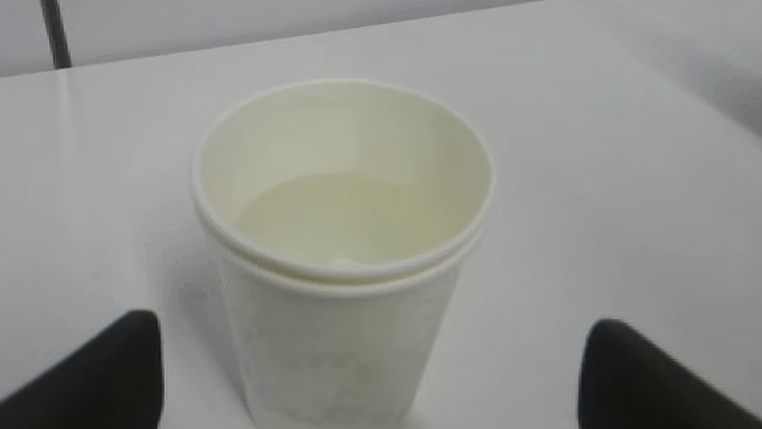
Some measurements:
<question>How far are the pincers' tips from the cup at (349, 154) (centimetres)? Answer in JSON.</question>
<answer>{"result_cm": 7.0}</answer>
